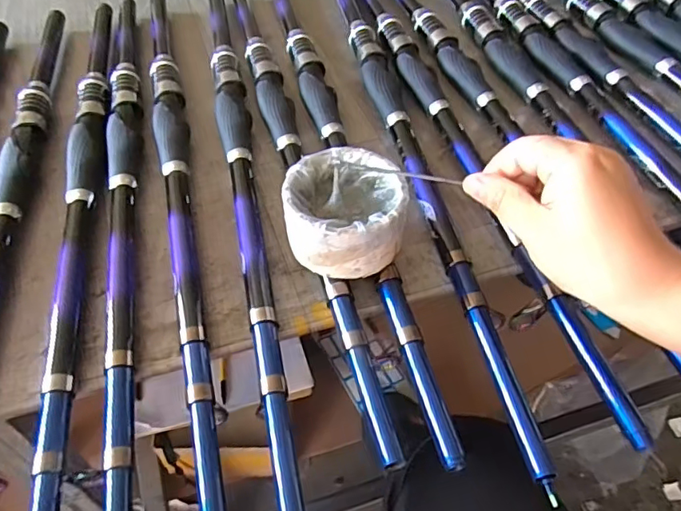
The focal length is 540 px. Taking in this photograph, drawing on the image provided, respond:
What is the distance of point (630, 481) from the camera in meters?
1.038

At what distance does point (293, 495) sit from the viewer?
28.2cm

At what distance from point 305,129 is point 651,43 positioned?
38.4 cm

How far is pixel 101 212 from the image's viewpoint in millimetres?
432

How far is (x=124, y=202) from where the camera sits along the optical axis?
0.427m

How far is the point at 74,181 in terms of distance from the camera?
1.414 ft

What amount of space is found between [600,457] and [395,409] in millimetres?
493

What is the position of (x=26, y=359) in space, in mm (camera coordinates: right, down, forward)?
(-211, 70, 350)

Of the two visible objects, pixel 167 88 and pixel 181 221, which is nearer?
pixel 181 221

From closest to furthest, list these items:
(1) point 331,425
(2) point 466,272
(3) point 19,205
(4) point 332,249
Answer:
(4) point 332,249 → (2) point 466,272 → (3) point 19,205 → (1) point 331,425

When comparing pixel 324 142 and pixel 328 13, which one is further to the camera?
pixel 328 13

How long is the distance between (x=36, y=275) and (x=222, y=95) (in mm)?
232

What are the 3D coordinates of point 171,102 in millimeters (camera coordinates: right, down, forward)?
(-159, -143, 498)

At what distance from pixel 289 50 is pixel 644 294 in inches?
17.27

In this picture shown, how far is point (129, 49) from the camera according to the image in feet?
1.892

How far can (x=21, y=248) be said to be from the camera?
0.409 metres

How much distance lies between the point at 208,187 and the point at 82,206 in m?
0.101

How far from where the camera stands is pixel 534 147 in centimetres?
30.1

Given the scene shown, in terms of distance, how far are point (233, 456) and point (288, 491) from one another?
698 mm

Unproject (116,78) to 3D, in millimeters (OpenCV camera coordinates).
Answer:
(-224, -176, 528)

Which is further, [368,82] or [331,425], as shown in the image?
[331,425]

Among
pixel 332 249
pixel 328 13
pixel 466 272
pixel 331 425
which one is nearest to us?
pixel 332 249

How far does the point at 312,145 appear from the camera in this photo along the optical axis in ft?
1.638
